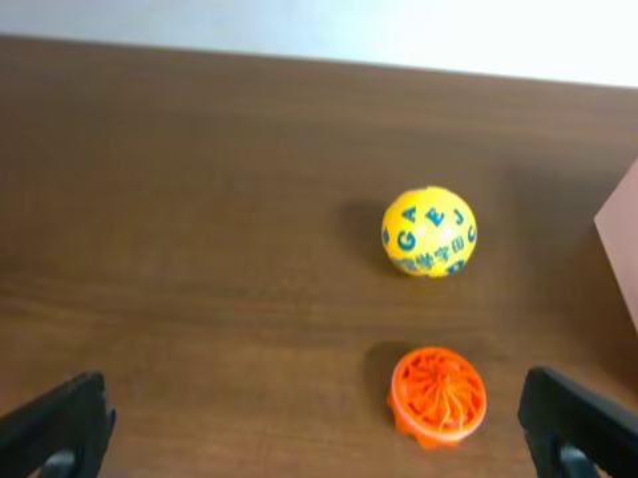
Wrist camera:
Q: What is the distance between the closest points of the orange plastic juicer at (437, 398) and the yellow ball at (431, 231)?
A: 0.054 meters.
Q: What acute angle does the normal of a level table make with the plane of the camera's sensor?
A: 47 deg.
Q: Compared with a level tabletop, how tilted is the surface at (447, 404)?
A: 10 deg.
